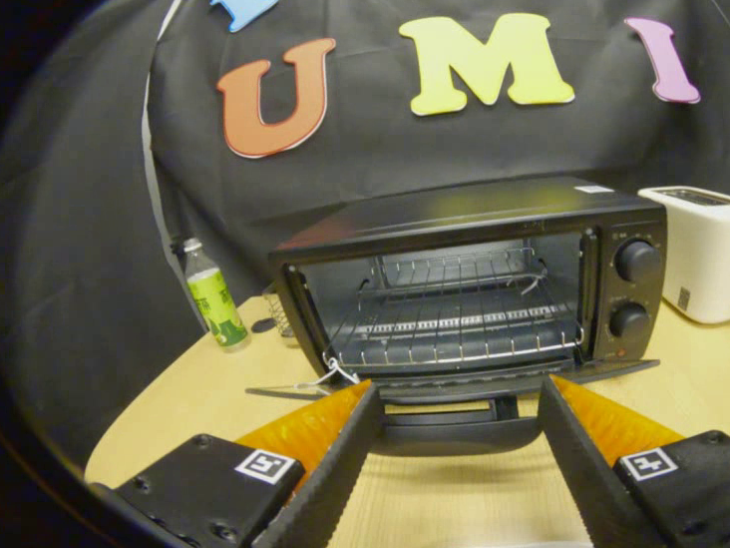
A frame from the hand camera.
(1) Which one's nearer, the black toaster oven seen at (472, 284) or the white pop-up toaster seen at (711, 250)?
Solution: the white pop-up toaster
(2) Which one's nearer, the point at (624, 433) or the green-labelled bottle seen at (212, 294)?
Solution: the point at (624, 433)
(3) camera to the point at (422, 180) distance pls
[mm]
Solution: 600 mm
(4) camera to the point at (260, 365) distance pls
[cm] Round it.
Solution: 47 cm
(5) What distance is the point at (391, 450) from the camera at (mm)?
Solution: 146 mm
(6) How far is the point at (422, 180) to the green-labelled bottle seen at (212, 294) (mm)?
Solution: 444 mm
